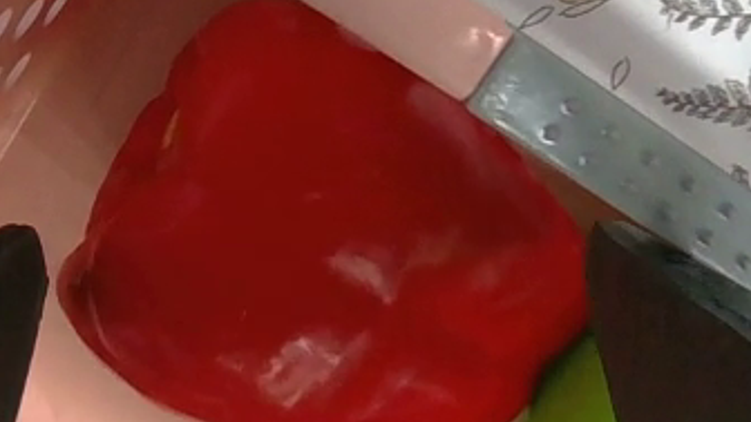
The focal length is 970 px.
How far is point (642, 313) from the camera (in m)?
0.125
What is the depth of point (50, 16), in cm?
17.8
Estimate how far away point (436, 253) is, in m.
0.148
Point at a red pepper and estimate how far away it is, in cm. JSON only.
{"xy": [325, 280], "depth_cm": 14.5}
